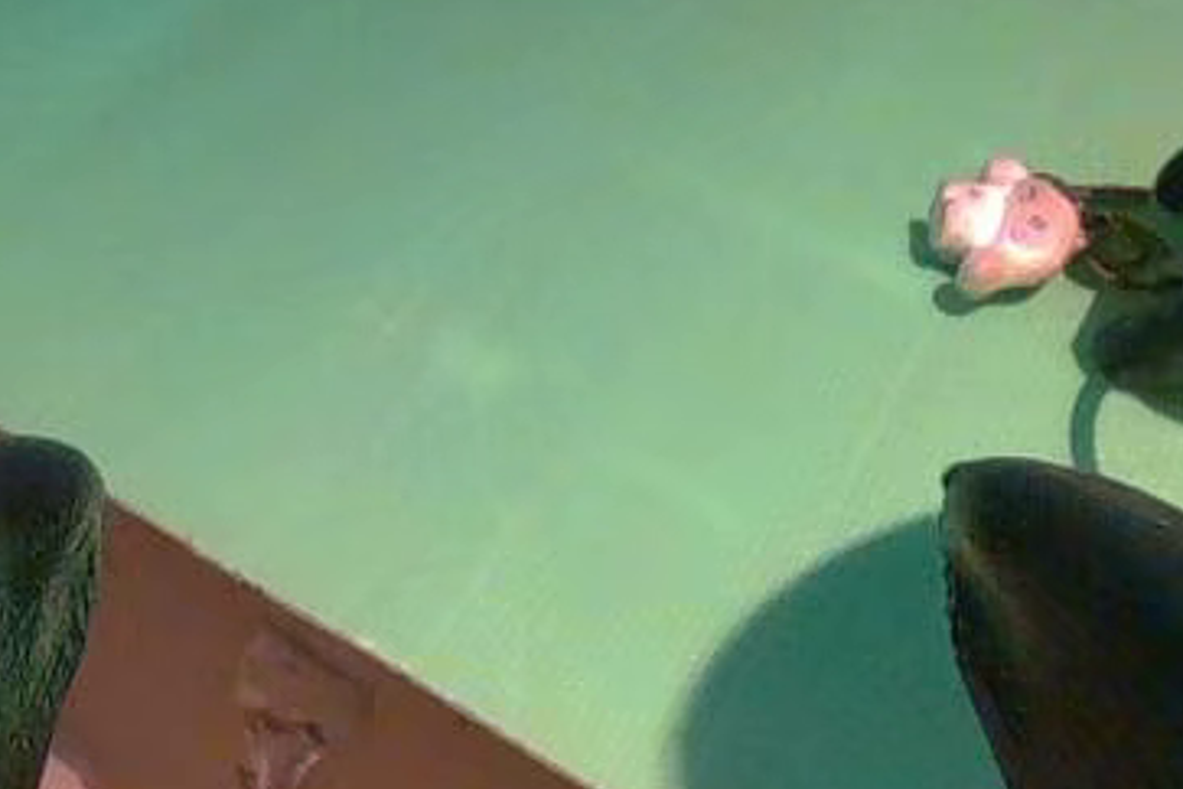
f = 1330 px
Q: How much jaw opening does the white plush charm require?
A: 3.5 cm
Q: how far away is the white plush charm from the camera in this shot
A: 35.1 cm
